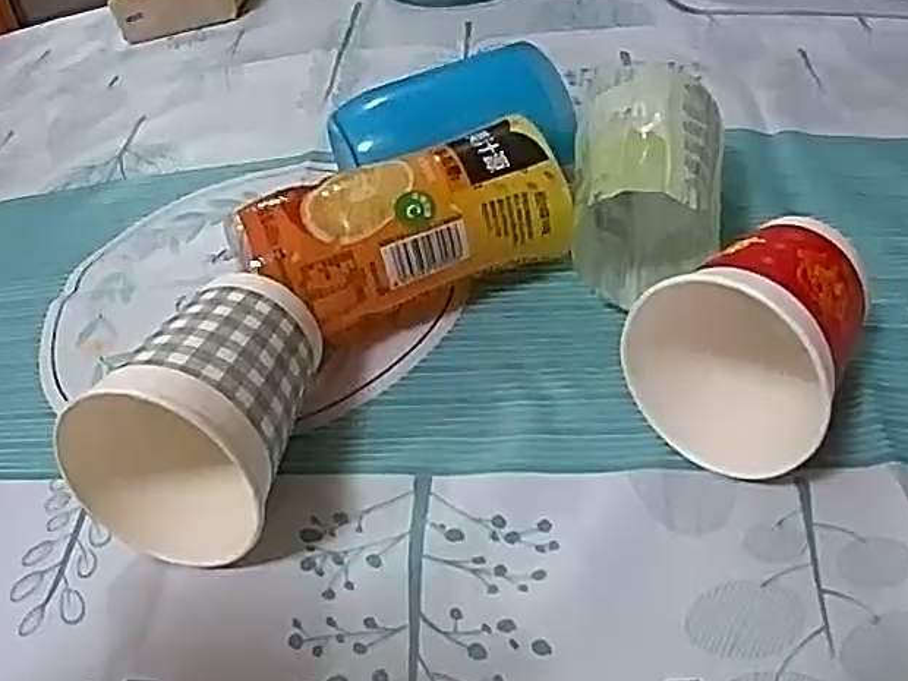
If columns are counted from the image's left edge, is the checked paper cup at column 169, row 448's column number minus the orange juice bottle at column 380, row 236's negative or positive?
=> negative
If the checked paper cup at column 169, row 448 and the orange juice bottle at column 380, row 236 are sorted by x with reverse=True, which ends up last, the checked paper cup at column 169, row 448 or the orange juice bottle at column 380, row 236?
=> the checked paper cup
